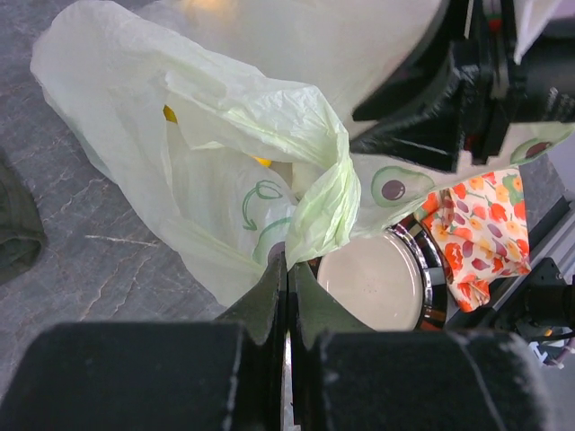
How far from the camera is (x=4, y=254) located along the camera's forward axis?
0.301 meters

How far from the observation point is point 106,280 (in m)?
0.335

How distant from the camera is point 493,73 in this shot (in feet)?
0.555

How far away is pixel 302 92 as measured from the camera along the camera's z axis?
0.138 meters

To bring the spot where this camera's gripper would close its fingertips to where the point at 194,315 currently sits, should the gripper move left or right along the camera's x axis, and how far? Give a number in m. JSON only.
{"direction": "left", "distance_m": 0.099}

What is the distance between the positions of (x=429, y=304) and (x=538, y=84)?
342mm

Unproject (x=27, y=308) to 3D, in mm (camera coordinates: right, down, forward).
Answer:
(-233, 81, 306)

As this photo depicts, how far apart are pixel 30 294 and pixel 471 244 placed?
0.523m

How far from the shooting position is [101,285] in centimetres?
33.3

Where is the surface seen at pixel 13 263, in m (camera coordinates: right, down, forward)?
(-0.245, 0.041, 0.305)

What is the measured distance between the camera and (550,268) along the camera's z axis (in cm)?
60.0

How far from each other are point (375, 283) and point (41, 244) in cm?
36.2

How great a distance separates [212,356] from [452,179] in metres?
0.273

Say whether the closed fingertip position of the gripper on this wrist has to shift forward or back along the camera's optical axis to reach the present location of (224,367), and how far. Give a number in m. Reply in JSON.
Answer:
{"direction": "back", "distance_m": 0.117}

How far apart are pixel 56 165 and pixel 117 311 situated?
15.3 centimetres

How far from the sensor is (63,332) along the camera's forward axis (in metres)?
0.033

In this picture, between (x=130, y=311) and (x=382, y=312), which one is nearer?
(x=130, y=311)

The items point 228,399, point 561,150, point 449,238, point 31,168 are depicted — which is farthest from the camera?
point 561,150

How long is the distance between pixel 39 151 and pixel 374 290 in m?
0.395

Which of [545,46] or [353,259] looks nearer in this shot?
[545,46]

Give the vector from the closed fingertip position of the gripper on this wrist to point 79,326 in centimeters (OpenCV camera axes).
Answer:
(-1.9, -0.8, -11.5)

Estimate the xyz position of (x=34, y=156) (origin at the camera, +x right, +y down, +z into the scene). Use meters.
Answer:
(-0.246, -0.057, 0.332)

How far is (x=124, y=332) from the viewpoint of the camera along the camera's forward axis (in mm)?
33

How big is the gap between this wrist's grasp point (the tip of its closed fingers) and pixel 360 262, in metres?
0.308

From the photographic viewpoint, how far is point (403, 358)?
0.032 meters

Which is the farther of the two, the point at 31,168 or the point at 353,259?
the point at 353,259

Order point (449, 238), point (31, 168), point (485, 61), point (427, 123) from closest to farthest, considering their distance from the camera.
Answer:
point (485, 61), point (427, 123), point (31, 168), point (449, 238)
